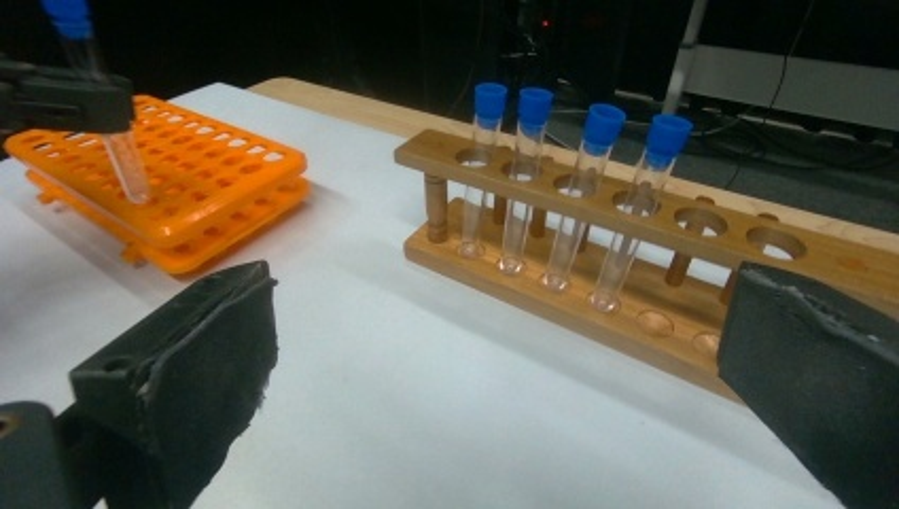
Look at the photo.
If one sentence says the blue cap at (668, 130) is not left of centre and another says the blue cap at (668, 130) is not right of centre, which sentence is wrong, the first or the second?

the second

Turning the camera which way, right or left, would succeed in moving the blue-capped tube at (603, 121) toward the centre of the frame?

right

